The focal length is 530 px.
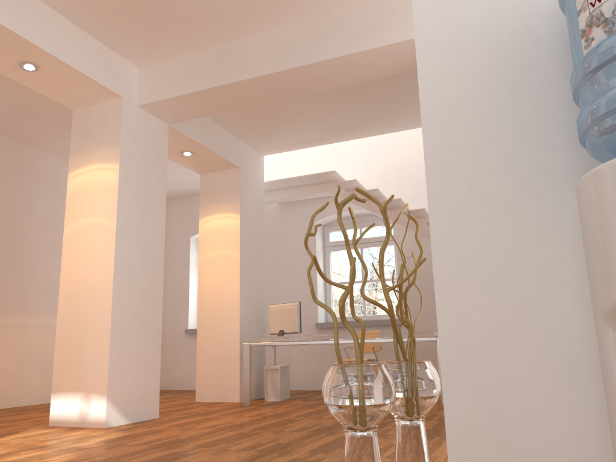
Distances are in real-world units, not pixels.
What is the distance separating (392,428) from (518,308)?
2.97 metres

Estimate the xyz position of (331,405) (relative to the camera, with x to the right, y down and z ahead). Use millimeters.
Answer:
(62, 467, 1427)

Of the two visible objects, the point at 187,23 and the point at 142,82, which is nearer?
the point at 187,23

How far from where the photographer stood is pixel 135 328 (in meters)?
4.90

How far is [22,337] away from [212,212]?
9.41 ft

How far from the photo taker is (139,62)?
17.2ft

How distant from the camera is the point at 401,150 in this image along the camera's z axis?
27.3 feet

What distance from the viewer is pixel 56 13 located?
444 centimetres

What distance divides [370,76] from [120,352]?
3319 millimetres

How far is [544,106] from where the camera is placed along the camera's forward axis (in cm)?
138

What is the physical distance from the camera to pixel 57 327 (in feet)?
15.9

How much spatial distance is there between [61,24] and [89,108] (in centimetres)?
94

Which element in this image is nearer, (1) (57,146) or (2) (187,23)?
(2) (187,23)

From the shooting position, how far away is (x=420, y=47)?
154cm

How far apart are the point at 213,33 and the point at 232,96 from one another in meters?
0.59

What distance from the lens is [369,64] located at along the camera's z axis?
4.62m

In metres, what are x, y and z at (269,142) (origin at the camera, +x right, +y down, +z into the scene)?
(-0.53, -1.21, 7.34)

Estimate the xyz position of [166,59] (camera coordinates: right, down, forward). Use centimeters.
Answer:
(-138, -167, 521)

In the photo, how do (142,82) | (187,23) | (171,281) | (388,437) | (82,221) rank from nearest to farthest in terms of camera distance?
(388,437) < (187,23) < (82,221) < (142,82) < (171,281)

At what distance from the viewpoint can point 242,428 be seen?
4199 mm

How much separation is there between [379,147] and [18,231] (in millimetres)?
5297

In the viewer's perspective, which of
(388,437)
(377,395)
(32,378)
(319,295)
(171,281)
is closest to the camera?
(377,395)

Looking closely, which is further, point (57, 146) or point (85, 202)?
point (57, 146)
